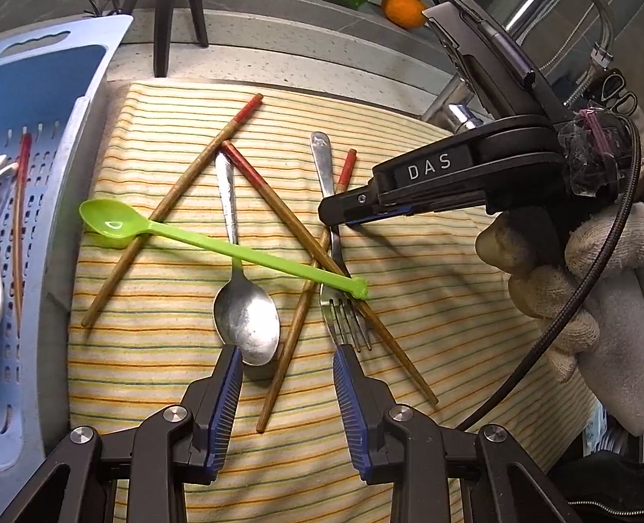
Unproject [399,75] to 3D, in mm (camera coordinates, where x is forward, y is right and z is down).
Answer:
(454, 136, -307)

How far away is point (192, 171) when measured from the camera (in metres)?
0.187

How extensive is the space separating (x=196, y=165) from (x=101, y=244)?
0.079 metres

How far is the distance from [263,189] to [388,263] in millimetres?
100

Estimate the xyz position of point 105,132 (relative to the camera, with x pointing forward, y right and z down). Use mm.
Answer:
(177, -152, -95)

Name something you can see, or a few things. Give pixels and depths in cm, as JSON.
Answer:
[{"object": "striped cloth", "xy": [423, 289], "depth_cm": 22.6}, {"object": "green plastic spoon", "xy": [216, 244], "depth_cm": 16.4}, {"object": "chopstick", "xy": [19, 227], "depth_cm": 14.6}, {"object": "metal spoon", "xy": [246, 320], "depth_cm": 15.8}, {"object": "blue basket", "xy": [86, 96], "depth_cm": 12.7}, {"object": "metal fork", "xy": [327, 169], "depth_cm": 24.0}]

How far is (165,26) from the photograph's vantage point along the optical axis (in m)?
0.229

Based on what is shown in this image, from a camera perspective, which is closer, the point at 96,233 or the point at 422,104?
the point at 96,233

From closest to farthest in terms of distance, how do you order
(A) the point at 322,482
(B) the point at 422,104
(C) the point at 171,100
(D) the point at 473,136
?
(D) the point at 473,136
(A) the point at 322,482
(C) the point at 171,100
(B) the point at 422,104

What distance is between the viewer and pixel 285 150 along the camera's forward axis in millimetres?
233

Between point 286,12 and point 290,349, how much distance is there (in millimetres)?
411

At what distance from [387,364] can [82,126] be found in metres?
0.223

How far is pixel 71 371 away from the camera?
117 millimetres

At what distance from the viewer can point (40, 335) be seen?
80 mm

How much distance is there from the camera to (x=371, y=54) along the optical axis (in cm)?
40.9

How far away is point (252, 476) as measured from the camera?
128mm

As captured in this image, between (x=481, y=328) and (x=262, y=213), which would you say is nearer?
(x=262, y=213)

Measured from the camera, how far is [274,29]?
33.7 centimetres
